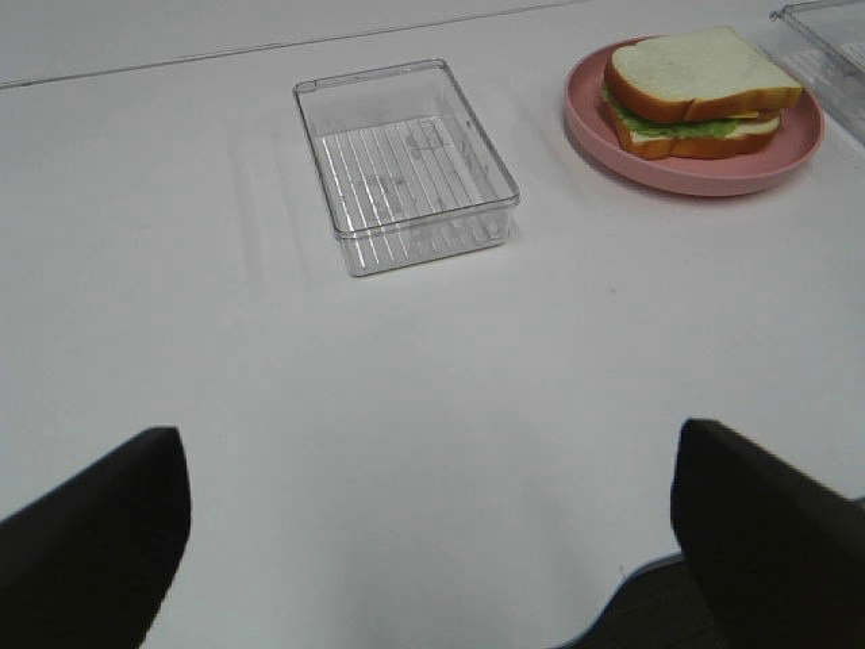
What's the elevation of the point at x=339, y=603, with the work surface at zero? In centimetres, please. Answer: 0
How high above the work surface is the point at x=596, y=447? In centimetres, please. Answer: 0
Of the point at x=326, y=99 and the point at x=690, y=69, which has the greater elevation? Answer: point at x=690, y=69
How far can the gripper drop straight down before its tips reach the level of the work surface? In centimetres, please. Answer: 24
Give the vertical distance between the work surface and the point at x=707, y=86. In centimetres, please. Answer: 6
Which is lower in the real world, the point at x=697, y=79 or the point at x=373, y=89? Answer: point at x=373, y=89
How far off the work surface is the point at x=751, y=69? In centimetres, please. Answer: 6
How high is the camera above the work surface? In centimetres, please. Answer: 35
